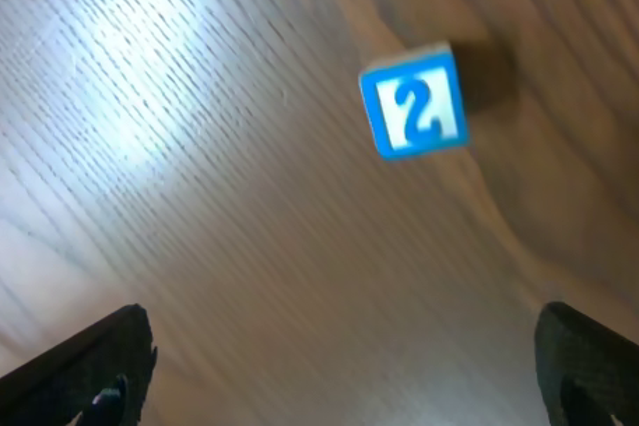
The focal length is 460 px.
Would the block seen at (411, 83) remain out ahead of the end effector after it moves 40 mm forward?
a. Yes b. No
a. Yes
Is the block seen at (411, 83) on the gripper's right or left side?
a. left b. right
b. right
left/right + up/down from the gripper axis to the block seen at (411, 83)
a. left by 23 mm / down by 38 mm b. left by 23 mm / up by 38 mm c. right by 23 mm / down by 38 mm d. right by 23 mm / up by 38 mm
d. right by 23 mm / up by 38 mm
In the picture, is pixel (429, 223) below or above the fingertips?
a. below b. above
b. above
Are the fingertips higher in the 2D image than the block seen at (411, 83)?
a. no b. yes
a. no
